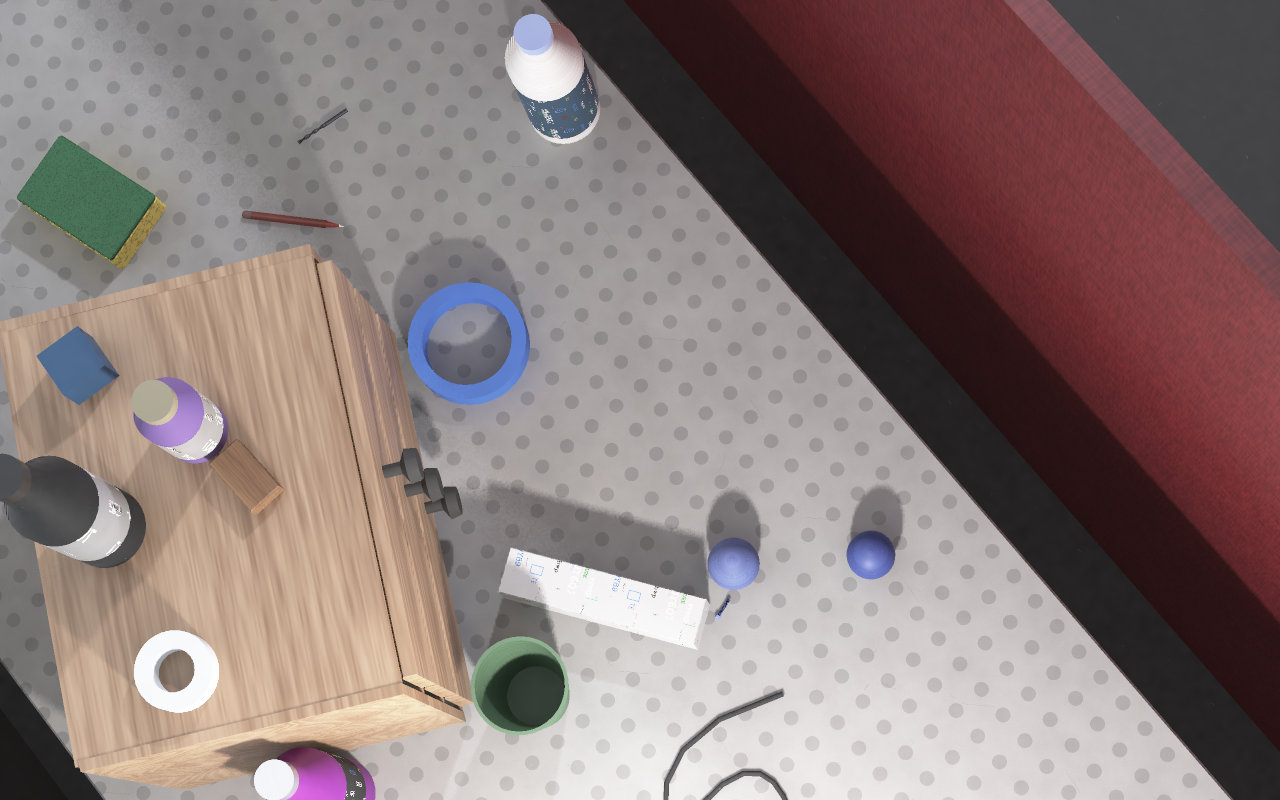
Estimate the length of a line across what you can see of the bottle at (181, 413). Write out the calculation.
Physical size ~ 4.7 cm
Edge pixels: (160, 446), (196, 391)
Size in the image = sqrt((196 - 160)**2 + (446 - 391)**2) = 66 px
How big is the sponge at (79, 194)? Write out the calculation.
Physical size ~ 11.0 cm
Edge pixels: (38, 167), (145, 237)
Size in the image = sqrt((145 - 38)**2 + (237 - 167)**2) = 128 px
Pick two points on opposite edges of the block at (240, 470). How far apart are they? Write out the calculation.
Physical size ~ 5.1 cm
Edge pixels: (223, 451), (269, 502)
Size in the image = sqrt((269 - 223)**2 + (502 - 451)**2) = 69 px
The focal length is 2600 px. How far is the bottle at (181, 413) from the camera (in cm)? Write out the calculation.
Depth = focal length * physical size / size in the image = 2600 * 4.7 / 66 = 185.2 cm
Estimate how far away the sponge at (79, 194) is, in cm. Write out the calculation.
Depth = focal length * physical size / size in the image = 2600 * 11.0 / 128 = 223.4 cm
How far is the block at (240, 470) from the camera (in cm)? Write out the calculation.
Depth = focal length * physical size / size in the image = 2600 * 5.1 / 69 = 192.2 cm
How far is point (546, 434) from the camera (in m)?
2.188
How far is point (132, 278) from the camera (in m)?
2.251
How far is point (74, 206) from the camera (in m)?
2.227
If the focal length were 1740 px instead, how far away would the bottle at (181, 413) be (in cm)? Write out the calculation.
Depth = focal length * physical size / size in the image = 1740 * 4.7 / 66 = 123.9 cm
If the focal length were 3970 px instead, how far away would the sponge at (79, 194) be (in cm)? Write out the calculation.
Depth = focal length * physical size / size in the image = 3970 * 11.0 / 128 = 341.2 cm
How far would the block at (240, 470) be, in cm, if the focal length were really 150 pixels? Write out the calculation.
Depth = focal length * physical size / size in the image = 150 * 5.1 / 69 = 11.1 cm
